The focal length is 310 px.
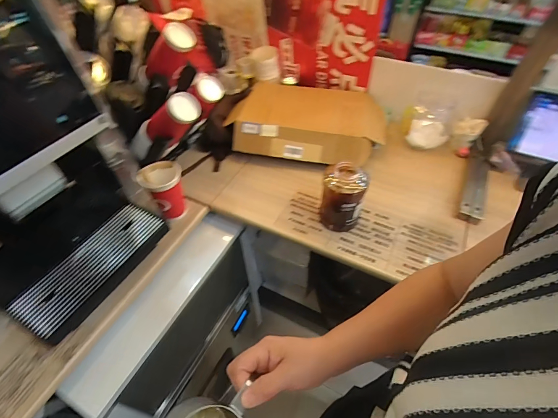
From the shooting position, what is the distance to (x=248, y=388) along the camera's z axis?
330mm

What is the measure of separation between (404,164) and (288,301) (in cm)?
80.4

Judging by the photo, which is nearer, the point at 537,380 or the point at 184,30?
the point at 537,380

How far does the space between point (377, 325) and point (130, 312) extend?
0.556 m

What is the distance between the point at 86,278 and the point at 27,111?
2.038ft

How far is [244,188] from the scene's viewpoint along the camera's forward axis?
0.848 m

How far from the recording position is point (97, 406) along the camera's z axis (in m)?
0.571

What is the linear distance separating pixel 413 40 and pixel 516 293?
271.1cm

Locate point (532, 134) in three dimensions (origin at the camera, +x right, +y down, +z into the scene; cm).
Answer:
(63.0, -18.5, 76.4)

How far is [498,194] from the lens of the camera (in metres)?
0.782

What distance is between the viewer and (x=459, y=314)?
0.271m

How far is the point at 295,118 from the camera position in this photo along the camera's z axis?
3.318 ft

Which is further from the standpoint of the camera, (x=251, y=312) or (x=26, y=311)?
(x=251, y=312)

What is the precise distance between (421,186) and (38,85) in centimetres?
109.2

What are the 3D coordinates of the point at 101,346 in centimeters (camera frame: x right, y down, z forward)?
(-36.8, 28.5, 63.6)

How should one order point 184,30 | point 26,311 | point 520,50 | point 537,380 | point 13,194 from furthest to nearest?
point 520,50, point 184,30, point 26,311, point 13,194, point 537,380

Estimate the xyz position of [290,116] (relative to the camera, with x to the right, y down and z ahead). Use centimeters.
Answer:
(3.7, -30.6, 100.9)

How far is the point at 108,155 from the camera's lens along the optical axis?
688mm

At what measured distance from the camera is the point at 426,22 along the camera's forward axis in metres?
2.166

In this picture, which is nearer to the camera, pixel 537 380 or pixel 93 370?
pixel 537 380

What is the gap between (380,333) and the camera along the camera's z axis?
1.264ft

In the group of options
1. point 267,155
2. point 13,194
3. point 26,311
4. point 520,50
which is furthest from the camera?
point 520,50

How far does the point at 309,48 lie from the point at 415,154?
45.0 cm
